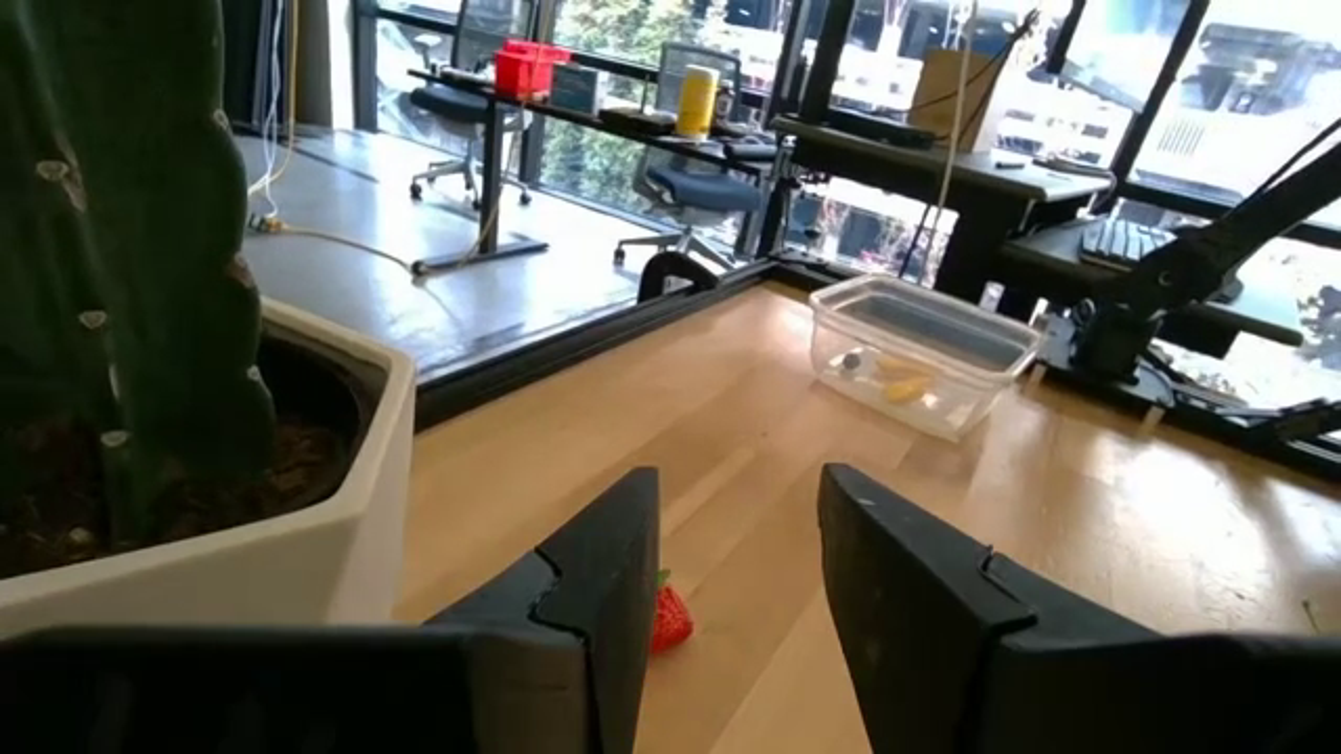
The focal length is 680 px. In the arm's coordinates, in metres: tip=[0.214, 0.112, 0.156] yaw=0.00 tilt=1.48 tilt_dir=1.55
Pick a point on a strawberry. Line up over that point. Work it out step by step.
Strawberry: at (669, 616)
Where the gripper would land: below the image
Error right in the image ≈ 0.019 m
Error up in the image ≈ 0.132 m
Image right, in the arm's axes = (cos(yaw), sin(yaw)) = (cos(0.00), sin(0.00)) = (1.000, 0.000)
Image up, in the arm's axes = (-sin(yaw), cos(yaw)) = (0.000, 1.000)
Move = error right × image right + error up × image up = 0.019 × (1.000, 0.000) + 0.132 × (0.000, 1.000) = (0.019, 0.132) m
New position = tip + move = (0.214, 0.112) + (0.019, 0.132) = (0.233, 0.244) m
Distance to move = √(0.019² + 0.132²) = 0.133 m
Lined up to begin with (within 0.02 m)? 0.133 ≥ 0.02, so no
